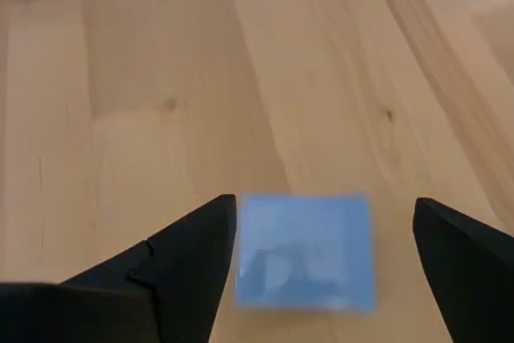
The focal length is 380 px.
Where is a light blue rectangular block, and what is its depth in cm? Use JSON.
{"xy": [304, 268], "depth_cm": 14.7}
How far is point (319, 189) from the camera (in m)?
0.189
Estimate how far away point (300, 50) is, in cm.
22.5
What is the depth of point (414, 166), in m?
0.194
